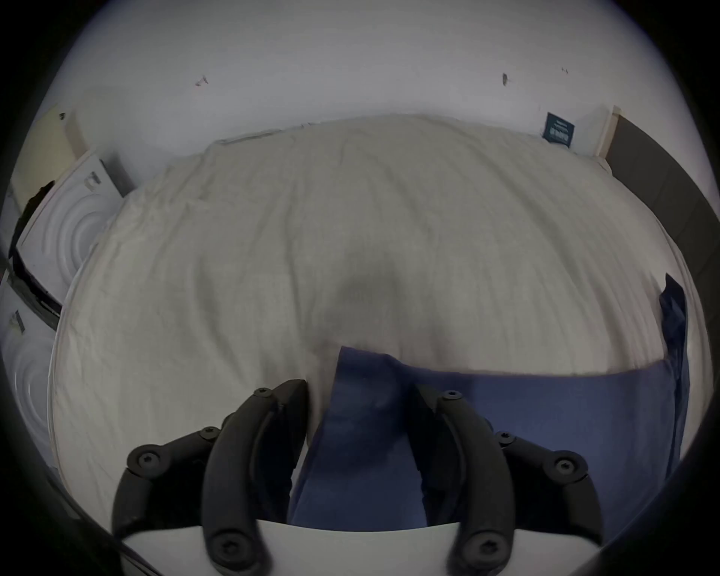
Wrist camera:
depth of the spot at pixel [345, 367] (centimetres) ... 11.6
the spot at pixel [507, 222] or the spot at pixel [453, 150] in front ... spot at pixel [507, 222]
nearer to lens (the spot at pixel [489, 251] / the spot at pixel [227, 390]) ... spot at pixel [227, 390]
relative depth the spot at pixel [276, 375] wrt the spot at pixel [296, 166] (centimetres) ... -15.9
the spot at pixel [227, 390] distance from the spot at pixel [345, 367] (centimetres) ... 8.2
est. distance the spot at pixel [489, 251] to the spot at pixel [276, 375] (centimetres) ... 18.8
